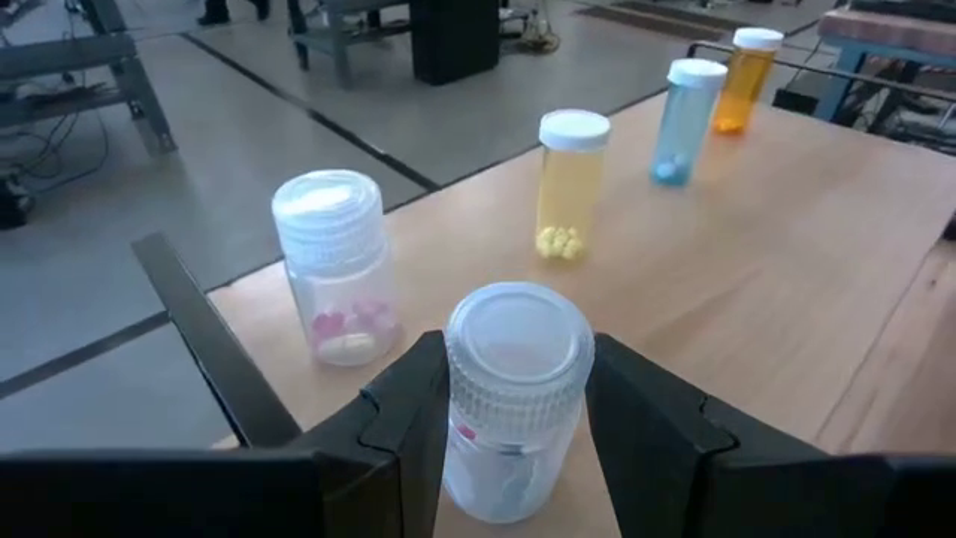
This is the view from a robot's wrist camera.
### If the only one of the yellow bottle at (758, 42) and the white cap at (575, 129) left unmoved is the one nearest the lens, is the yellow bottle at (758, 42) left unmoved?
No

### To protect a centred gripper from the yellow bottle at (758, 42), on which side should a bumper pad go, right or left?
Right

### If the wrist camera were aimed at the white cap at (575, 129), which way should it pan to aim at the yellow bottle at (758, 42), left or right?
Right

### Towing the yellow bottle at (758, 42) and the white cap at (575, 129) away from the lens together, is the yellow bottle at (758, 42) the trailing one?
No

